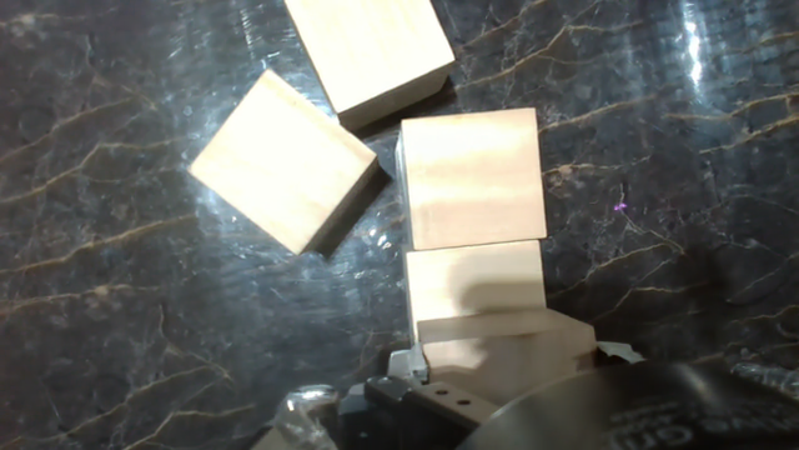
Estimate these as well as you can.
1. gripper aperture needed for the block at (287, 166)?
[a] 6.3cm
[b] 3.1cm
[a] 6.3cm
